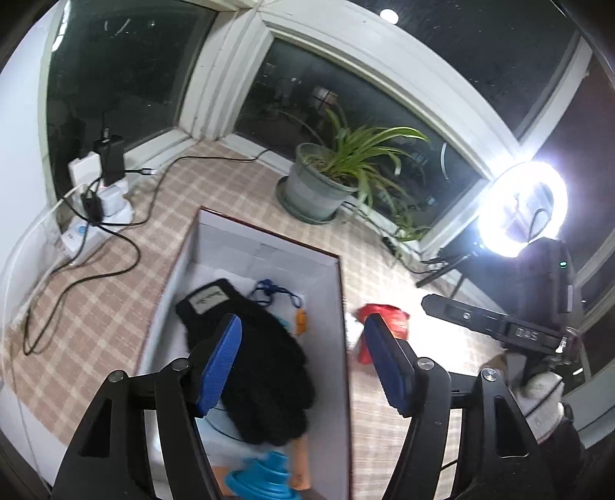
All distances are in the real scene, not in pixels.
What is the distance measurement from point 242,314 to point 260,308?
0.026 meters

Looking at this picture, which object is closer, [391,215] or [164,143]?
[164,143]

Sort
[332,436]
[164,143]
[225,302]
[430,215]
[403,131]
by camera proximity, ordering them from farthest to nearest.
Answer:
1. [430,215]
2. [164,143]
3. [403,131]
4. [225,302]
5. [332,436]

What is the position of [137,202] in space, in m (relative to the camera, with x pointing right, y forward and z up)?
(-0.278, 0.319, 0.090)

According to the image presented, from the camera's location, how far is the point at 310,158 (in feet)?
1.591

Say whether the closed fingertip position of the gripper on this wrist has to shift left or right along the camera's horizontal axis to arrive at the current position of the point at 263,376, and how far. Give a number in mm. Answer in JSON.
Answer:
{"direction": "left", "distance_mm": 37}

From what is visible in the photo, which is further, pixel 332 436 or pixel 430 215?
pixel 430 215

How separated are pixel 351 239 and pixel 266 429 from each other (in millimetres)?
441

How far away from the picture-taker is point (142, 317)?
9.10 inches

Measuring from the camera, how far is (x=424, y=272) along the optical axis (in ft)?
2.034

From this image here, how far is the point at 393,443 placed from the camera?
264 millimetres

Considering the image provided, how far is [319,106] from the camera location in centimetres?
47.9

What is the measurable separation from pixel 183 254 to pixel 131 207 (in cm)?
16.5

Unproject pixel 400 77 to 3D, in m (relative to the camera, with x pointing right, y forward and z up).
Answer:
(0.197, 0.349, 0.362)

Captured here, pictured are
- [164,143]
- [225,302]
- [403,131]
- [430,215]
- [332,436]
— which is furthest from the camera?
[430,215]

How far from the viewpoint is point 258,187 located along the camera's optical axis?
49.3cm

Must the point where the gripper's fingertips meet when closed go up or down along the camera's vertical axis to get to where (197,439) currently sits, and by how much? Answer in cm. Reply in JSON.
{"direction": "down", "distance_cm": 1.7}

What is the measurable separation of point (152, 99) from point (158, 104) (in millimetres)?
27

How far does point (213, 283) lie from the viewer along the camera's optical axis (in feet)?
0.887

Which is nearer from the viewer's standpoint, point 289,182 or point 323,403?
point 323,403

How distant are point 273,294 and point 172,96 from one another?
1.524 ft

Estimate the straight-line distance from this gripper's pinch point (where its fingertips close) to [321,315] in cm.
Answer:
17.0

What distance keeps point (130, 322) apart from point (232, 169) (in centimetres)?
38.9

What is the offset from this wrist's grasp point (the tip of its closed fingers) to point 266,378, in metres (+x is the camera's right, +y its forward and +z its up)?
(-0.034, 0.066, -0.078)

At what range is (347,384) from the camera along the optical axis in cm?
19.7

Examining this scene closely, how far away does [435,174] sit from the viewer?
20.50 inches

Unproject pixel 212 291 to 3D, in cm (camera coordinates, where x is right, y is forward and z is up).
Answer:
(-10.6, 25.9, -4.1)
